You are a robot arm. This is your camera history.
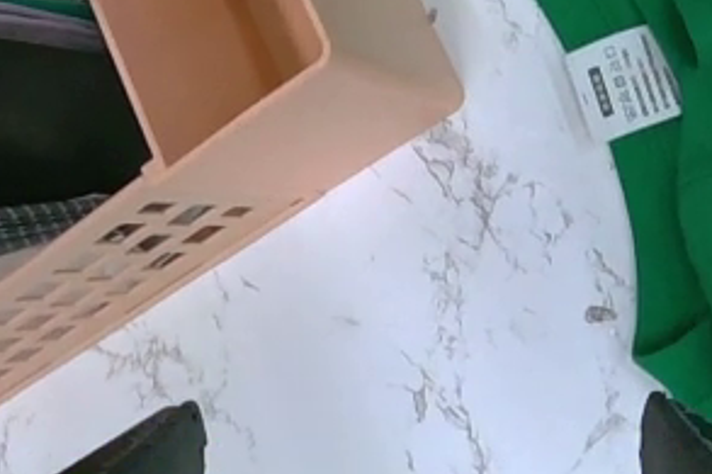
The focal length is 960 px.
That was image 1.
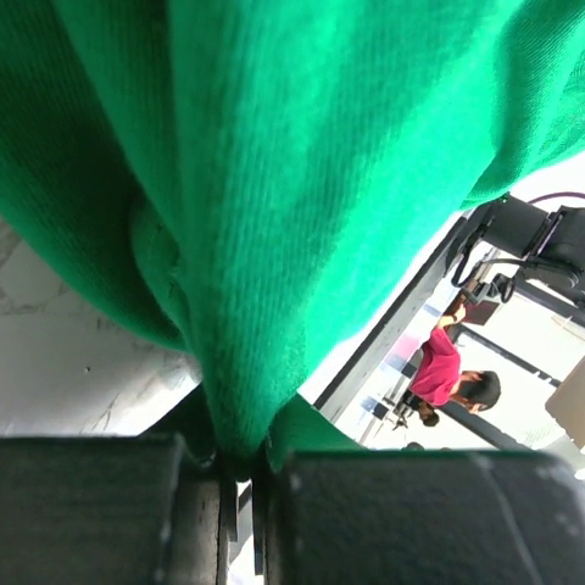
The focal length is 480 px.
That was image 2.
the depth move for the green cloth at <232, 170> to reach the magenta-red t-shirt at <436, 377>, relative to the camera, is farther
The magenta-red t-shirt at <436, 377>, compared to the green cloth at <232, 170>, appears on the right side in the image.
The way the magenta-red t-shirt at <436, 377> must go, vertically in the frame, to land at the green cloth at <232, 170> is up.
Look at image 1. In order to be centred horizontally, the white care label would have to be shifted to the left.
